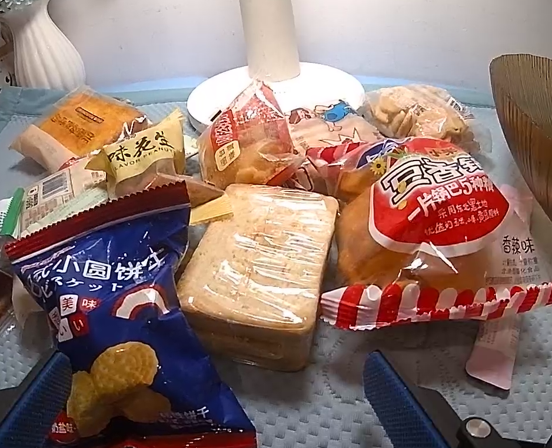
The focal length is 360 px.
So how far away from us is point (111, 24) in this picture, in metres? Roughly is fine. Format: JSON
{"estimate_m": 0.38}
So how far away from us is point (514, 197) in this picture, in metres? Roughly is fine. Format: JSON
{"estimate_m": 0.20}
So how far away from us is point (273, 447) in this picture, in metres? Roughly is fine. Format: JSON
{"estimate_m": 0.12}
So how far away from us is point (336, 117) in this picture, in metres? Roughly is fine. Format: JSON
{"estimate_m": 0.22}
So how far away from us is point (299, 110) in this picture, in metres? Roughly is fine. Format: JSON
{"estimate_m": 0.22}
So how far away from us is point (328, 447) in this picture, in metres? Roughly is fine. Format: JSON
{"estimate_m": 0.12}
